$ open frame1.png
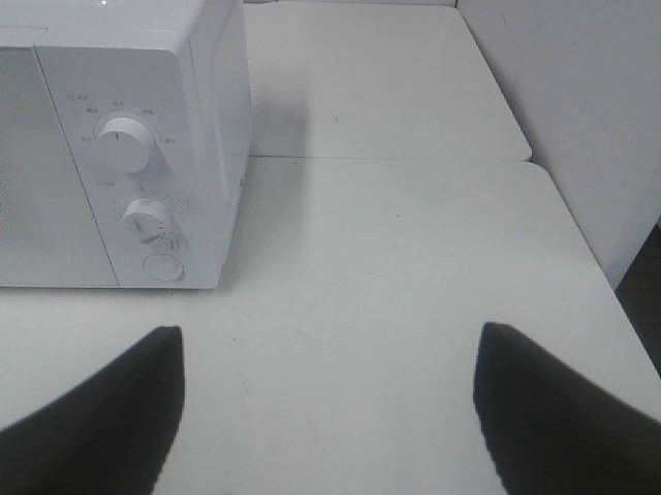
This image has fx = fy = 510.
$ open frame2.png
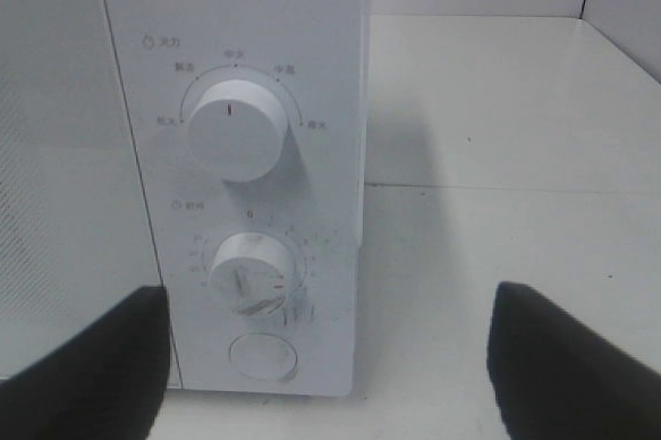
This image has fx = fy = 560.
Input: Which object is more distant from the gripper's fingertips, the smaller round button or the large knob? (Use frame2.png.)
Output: The smaller round button
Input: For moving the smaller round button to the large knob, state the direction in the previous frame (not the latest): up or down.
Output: Up
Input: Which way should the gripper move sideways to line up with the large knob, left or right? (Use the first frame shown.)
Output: Left
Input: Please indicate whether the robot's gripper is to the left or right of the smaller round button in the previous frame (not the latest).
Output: Right
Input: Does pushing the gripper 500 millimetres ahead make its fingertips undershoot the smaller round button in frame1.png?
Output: No
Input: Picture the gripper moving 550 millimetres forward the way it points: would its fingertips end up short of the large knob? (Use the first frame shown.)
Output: No
